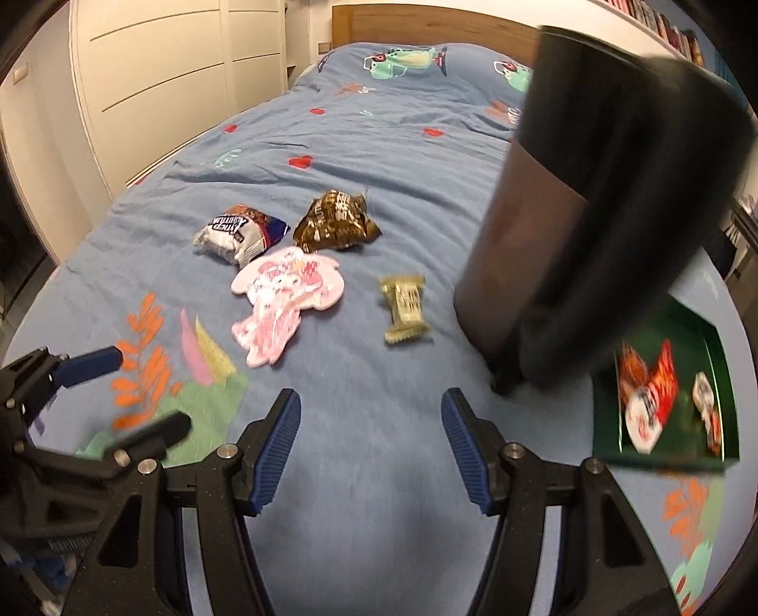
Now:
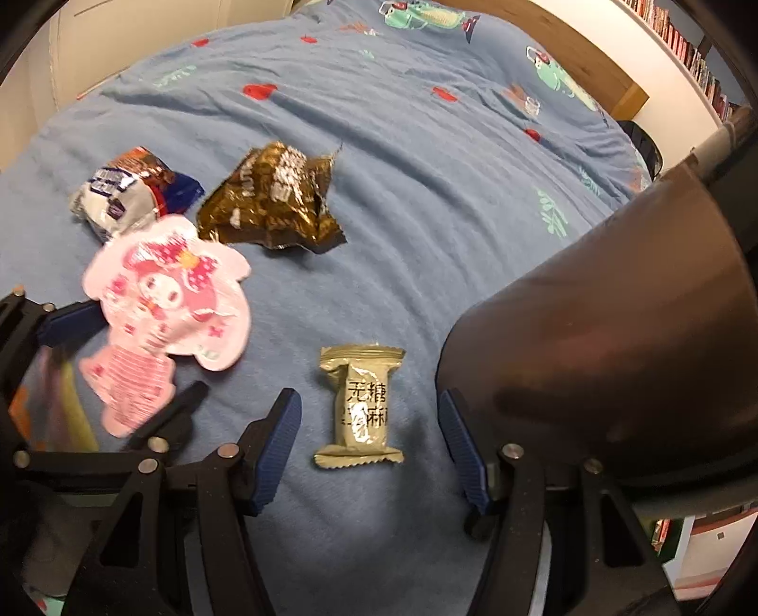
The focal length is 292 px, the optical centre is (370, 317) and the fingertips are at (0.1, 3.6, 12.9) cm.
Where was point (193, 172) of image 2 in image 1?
[279, 216]
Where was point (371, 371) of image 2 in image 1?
[407, 286]
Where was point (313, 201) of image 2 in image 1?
[360, 217]
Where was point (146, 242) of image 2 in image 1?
[272, 260]
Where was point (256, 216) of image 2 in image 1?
[328, 232]
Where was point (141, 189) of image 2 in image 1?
[253, 225]
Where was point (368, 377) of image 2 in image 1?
[407, 289]
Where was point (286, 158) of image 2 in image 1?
[339, 197]
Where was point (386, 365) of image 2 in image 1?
[416, 285]
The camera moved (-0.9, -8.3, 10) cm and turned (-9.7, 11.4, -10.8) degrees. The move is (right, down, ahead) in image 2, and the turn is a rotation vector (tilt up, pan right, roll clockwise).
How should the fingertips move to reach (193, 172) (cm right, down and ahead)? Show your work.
Match in image 1: (279, 216)
Lens distortion: too large to triangulate
Depth: about 16.2 cm
Right of the camera: about -12.7 cm
Down from the camera: about -10.4 cm
Offset = (right, down, depth) - fingertips = (-12.7, -10.4, 16.2) - (0.1, 3.6, 12.9) = (-12.8, -14.0, 3.3) cm
Between the fingers? no
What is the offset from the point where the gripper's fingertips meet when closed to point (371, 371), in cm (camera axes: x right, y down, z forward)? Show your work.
Match in image 1: (407, 286)
Lens distortion: small
With the camera's turn undone = (407, 286) rotated by (9.7, -11.4, 10.8) degrees = (359, 237)
Parallax in y = 237 - 371 = -134 px
Pixels from centre = 237 - 317 = -80 px
Depth = (focal length * move down - pixels from centre * move ahead) / parallax = (292 * (-8.3) - (-80) * 10) / (-134) = (-2423.6 - (-800)) / (-134) = -1623.6 / (-134) = 12.1 cm
Right of the camera = (x - centre x) * depth / focal length = (371 - 370) * 12.1 / 292 = 0.0 cm
Down from the camera = (y - centre y) * depth / focal length = (371 - 317) * 12.1 / 292 = 2.2 cm
Offset = (right, down, depth) - fingertips = (0.0, 2.2, 12.1) - (0.1, 3.6, 12.9) = (-0.1, -1.4, -0.8) cm
Between the fingers? maybe
